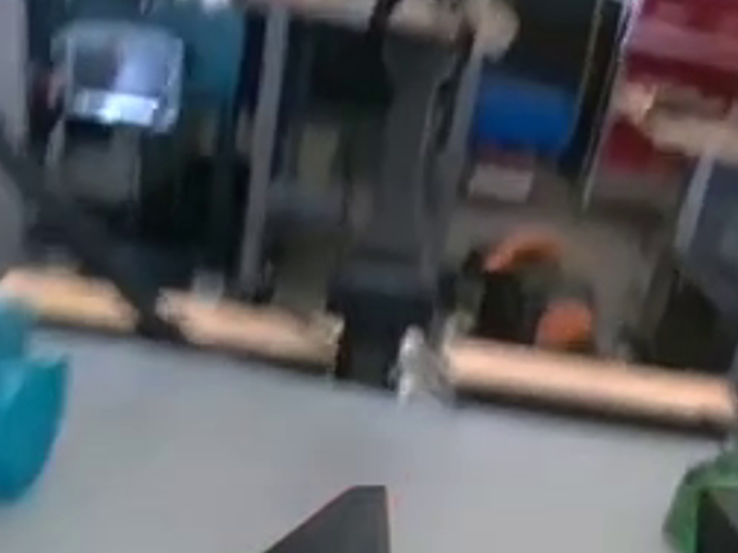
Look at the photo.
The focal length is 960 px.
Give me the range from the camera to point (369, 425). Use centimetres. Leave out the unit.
79.3
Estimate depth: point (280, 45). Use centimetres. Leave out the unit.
282.9
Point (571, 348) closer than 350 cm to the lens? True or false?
True
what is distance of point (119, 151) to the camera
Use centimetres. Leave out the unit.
293.4
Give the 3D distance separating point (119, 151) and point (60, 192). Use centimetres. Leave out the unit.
225.5
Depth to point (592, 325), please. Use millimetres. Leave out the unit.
2094
